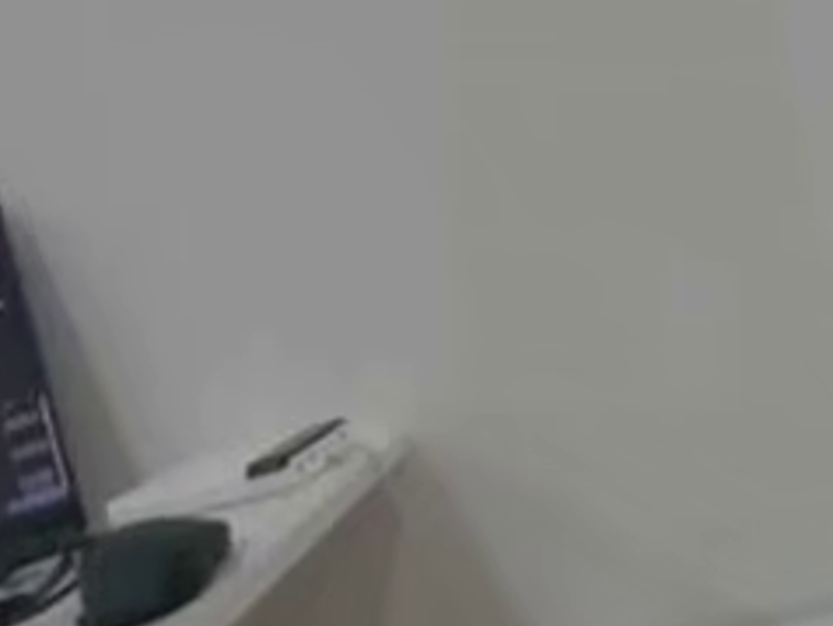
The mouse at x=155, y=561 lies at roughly 574 mm from the camera.
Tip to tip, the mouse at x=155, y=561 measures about 75 mm.
